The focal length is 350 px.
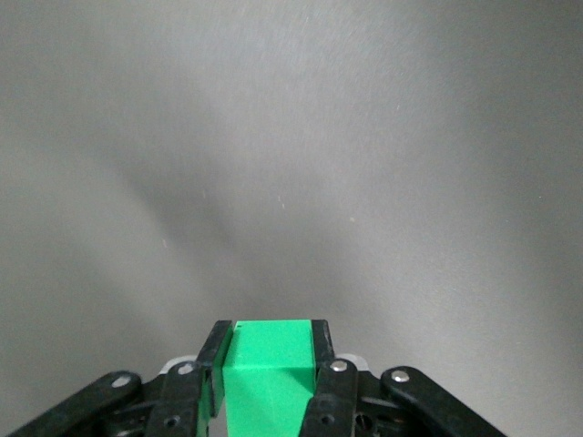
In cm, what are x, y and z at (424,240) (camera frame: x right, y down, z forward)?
(9.2, 1.3, 25.1)

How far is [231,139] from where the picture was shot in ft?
0.763

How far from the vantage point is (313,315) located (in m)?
0.264

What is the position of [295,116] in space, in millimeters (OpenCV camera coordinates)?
(1, -69, 229)

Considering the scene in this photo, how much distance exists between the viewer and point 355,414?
9.3cm

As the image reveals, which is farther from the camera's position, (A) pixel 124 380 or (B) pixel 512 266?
(B) pixel 512 266

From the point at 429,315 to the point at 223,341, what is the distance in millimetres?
182

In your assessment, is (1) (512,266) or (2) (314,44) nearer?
(2) (314,44)

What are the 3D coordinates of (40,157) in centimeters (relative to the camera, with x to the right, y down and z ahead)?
(-16.9, -4.3, 23.3)

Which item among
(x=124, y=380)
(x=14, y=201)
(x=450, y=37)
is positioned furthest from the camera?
(x=14, y=201)

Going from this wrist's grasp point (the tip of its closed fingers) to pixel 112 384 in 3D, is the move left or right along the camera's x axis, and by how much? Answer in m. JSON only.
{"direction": "left", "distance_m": 0.045}

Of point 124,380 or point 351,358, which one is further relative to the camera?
point 351,358

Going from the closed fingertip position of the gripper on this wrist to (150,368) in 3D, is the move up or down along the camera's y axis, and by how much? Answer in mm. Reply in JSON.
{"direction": "down", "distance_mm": 51}

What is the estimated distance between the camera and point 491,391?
11.17 inches

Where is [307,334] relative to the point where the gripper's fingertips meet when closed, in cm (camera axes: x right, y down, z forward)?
(1.6, -1.7, -2.1)

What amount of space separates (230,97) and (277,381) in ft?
0.566

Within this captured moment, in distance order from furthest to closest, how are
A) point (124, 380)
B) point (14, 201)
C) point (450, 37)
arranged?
point (14, 201) > point (450, 37) > point (124, 380)

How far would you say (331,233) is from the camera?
24.9cm

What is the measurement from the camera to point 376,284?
259 mm

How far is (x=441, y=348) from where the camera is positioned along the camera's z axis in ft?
0.896

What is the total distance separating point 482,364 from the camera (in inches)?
10.92

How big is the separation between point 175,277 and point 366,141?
0.165 meters

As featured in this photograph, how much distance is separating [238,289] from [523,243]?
8.23 inches

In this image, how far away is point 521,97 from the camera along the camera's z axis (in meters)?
0.228

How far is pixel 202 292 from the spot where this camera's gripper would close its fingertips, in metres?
0.111

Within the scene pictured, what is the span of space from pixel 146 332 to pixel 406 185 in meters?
0.219

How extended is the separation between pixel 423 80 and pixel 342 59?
2.12 inches
